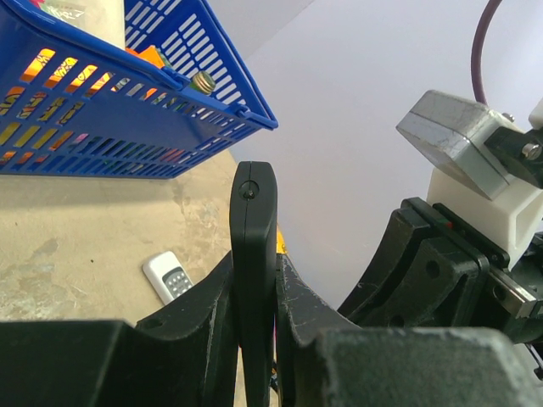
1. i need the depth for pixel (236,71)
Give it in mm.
537 millimeters.
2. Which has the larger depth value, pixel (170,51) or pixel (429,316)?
Pixel (170,51).
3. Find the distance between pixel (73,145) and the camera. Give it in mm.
337 millimeters.
